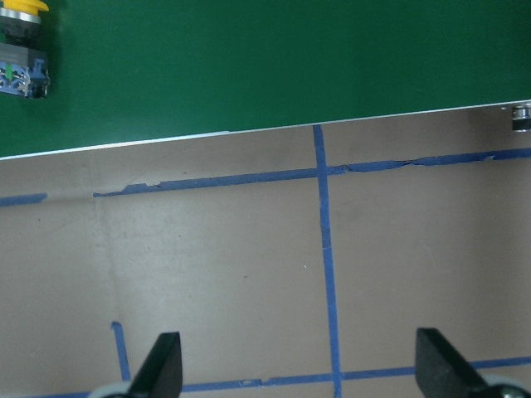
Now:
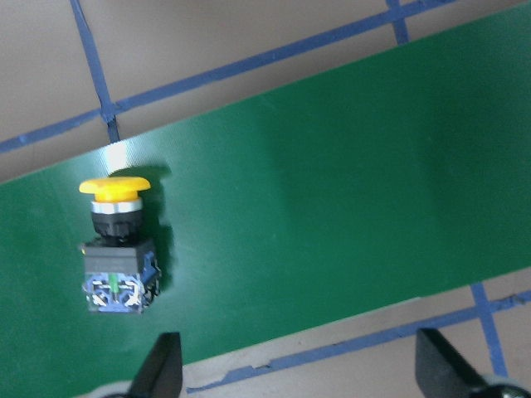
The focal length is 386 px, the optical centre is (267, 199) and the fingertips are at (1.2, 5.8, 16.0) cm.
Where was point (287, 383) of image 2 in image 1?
[170, 200]
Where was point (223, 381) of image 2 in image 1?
[123, 191]
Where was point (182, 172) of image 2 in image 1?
[76, 8]
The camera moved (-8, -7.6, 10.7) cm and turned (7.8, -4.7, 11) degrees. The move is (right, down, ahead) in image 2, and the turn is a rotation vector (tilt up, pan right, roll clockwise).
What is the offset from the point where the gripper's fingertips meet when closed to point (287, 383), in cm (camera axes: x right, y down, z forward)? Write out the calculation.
Match in image 1: (170, 200)
Lens distortion: small
With the camera's turn undone = (170, 200) rotated by (-7.8, 4.7, -11) degrees = (209, 268)
Parallax in y = 268 - 383 = -115 px
Pixels from centre = 268 - 199 = 69 px
Depth = (focal length * move down - pixels from centre * move ahead) / parallax = (386 * (-7.6) - 69 * 10.7) / (-115) = (-2933.6 - 738.3) / (-115) = -3671.9 / (-115) = 31.9 cm
Right of the camera = (x - centre x) * depth / focal length = (287 - 267) * 31.9 / 386 = 1.7 cm
Down from the camera = (y - centre y) * depth / focal length = (383 - 199) * 31.9 / 386 = 15.2 cm
From the fingertips = (right, down, depth) - fingertips = (1.7, 15.2, 31.9) - (1.2, 5.8, 16.0) = (0.5, 9.4, 15.9) cm
Would closing now pinch that exact spot? no
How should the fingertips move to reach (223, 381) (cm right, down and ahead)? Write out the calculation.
Match in image 1: (123, 191)
Lens distortion: small
With the camera's turn undone = (123, 191) rotated by (-7.8, 4.7, -11) degrees = (163, 267)
Parallax in y = 267 - 381 = -114 px
Pixels from centre = 267 - 199 = 68 px
Depth = (focal length * move down - pixels from centre * move ahead) / parallax = (386 * (-7.6) - 68 * 10.7) / (-114) = (-2933.6 - 727.6) / (-114) = -3661.2 / (-114) = 32.1 cm
Right of the camera = (x - centre x) * depth / focal length = (223 - 267) * 32.1 / 386 = -3.7 cm
Down from the camera = (y - centre y) * depth / focal length = (381 - 199) * 32.1 / 386 = 15.1 cm
From the fingertips = (right, down, depth) - fingertips = (-3.7, 15.1, 32.1) - (1.2, 5.8, 16.0) = (-4.9, 9.3, 16.1) cm
Would closing now pinch that exact spot? no
